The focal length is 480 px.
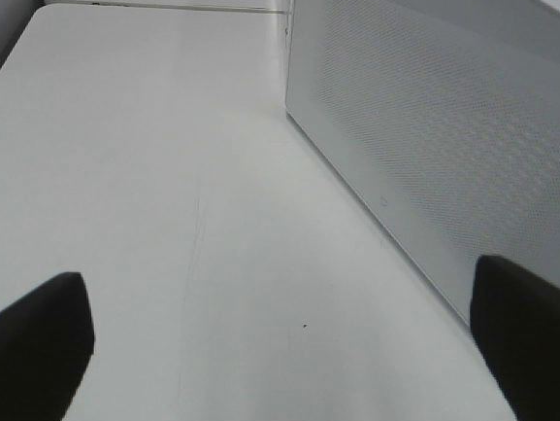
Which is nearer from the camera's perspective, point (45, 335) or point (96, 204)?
point (45, 335)

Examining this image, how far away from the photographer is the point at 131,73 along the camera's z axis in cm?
54.4

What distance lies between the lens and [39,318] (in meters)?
0.099

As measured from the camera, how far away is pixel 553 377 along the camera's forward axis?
93 millimetres

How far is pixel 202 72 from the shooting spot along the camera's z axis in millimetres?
549

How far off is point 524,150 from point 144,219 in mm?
298

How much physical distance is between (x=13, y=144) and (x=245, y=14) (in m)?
0.330

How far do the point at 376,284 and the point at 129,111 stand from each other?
311mm

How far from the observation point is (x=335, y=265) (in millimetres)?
390

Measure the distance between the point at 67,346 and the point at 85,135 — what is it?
40.9 cm

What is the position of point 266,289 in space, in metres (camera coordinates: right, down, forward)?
(-0.010, 0.061, 0.375)

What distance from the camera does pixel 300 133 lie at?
0.487 m

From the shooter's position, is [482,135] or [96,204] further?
[96,204]

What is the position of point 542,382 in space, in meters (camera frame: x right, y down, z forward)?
(0.051, 0.034, 0.097)

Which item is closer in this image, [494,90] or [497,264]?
[497,264]

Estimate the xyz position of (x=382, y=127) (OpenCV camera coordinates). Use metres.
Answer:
(0.078, -0.062, 0.358)

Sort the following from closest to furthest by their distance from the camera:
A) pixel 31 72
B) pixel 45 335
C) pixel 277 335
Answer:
pixel 45 335
pixel 277 335
pixel 31 72

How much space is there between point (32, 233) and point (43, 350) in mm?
338

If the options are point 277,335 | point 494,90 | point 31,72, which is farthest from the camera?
point 31,72

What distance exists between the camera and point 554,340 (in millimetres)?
91

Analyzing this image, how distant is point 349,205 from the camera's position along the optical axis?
0.428m

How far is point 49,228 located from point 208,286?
0.146 metres

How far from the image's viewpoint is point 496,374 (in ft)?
0.375
